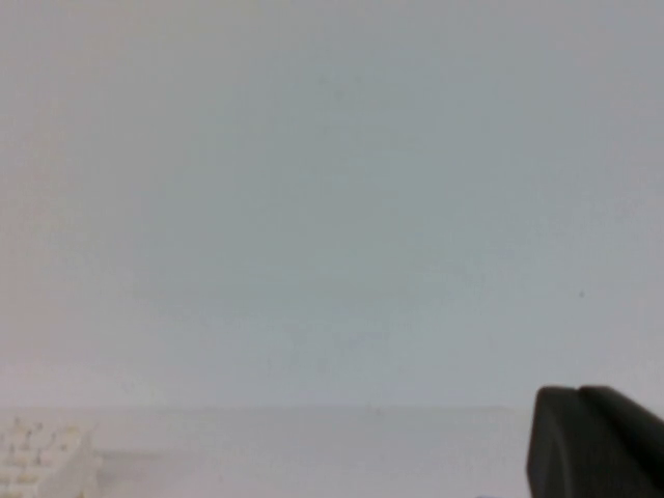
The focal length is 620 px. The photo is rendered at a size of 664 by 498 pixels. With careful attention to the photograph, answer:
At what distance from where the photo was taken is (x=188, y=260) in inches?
23.44

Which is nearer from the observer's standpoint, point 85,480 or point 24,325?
point 85,480

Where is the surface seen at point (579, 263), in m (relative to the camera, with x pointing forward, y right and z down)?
(0.588, 0.238, 0.006)

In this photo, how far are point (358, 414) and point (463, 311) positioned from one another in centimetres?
14.4

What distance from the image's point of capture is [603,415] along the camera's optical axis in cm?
9.9

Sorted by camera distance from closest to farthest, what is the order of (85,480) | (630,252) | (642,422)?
(642,422), (85,480), (630,252)

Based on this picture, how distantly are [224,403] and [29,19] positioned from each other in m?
0.397

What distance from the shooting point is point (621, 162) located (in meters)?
0.559

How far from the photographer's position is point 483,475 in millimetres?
520

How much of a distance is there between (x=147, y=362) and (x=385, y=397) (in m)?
0.242

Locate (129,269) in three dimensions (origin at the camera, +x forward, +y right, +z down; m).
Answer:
(0.599, -0.185, 0.013)

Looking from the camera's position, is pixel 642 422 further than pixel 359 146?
No

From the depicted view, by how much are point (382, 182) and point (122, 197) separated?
0.238 m

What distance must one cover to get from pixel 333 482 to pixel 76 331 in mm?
294

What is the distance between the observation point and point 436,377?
0.630 metres

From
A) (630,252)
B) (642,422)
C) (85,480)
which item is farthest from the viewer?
(630,252)

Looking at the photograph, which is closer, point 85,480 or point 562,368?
point 85,480

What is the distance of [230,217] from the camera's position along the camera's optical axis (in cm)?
58.1

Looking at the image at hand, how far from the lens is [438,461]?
1.776ft

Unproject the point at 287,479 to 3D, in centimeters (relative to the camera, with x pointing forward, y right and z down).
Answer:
(52.4, -3.0, 18.6)

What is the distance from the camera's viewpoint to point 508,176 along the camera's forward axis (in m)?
0.564

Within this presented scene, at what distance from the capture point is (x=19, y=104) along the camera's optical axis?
555 millimetres

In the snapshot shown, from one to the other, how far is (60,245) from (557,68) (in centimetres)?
47.3
